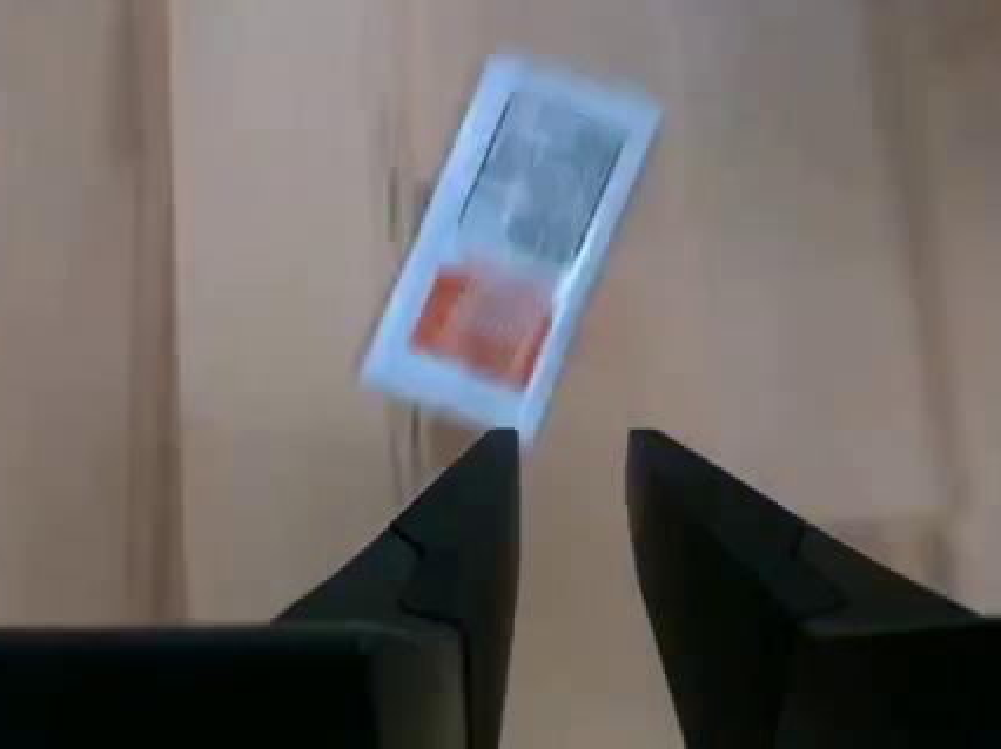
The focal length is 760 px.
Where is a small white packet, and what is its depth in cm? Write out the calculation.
Location: (539, 174)
Edge pixels: (444, 411), (577, 75)
Size in pixels = √((577 − 444)² + (411 − 75)²) = 361 px
True size ≈ 6.6 cm
Distance from the camera = focal length × true size / size in pixels = 760 × 6.6 / 361 = 13.9 cm
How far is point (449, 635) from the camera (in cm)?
5.4
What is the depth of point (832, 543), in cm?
7.0
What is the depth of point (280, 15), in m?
0.15
